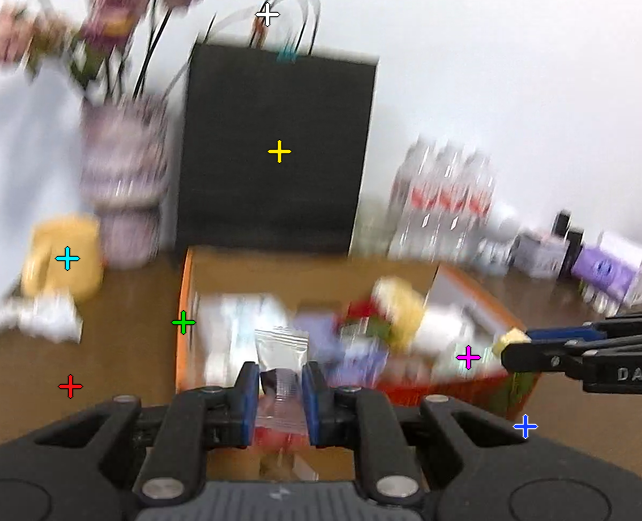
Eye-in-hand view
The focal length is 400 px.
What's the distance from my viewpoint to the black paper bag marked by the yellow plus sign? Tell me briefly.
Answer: That's 0.531 metres.
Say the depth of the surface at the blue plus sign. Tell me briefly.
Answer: Maybe 0.343 metres.
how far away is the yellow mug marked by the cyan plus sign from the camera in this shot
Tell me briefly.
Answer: Its depth is about 0.410 metres.
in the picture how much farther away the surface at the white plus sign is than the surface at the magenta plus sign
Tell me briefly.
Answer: The surface at the white plus sign sits 0.187 metres further back.
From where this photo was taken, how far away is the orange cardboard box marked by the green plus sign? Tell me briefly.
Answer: Somewhere near 0.304 metres.
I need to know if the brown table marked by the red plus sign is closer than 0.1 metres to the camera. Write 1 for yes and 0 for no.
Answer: 0
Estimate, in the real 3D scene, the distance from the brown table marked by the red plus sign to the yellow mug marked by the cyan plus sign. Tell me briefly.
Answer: The distance is about 0.182 metres.
